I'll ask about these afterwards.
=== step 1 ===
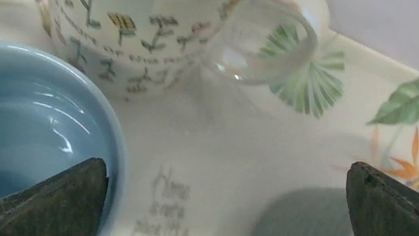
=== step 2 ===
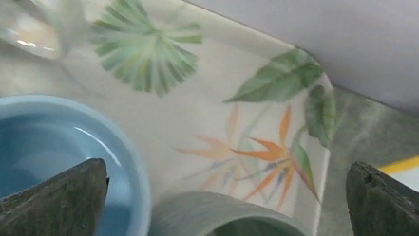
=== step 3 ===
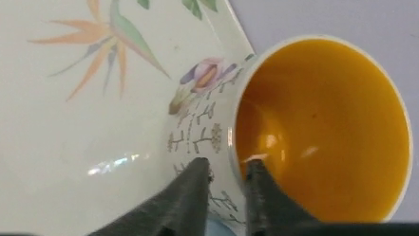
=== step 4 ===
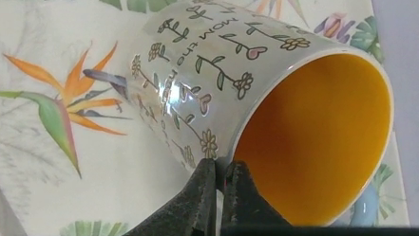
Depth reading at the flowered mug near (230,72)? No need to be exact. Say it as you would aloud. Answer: Fifteen centimetres.
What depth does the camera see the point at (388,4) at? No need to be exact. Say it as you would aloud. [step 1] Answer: Twenty-six centimetres.
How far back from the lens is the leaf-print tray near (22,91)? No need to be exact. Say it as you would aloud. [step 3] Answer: Twenty-three centimetres.
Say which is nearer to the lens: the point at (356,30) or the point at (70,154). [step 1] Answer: The point at (70,154).
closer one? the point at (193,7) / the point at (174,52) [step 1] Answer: The point at (193,7).
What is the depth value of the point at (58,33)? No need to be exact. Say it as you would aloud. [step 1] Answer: Twenty-one centimetres.
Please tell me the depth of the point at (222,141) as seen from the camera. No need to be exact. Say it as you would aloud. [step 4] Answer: Fourteen centimetres.
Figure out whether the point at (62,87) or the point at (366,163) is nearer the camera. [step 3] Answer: The point at (366,163).
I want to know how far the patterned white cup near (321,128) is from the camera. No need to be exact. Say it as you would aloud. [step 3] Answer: Twenty-two centimetres.
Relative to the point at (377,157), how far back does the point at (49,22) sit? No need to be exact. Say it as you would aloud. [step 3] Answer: Five centimetres.
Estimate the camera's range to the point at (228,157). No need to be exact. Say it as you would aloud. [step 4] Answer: Fourteen centimetres.
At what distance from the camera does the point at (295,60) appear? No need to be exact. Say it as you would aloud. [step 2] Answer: Thirty centimetres.
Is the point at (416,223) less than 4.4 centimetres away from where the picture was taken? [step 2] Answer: No.
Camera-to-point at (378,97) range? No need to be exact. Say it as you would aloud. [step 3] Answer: Nineteen centimetres.
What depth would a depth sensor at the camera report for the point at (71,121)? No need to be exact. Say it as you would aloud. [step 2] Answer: Twenty centimetres.
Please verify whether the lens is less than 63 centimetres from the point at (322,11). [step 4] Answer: Yes.
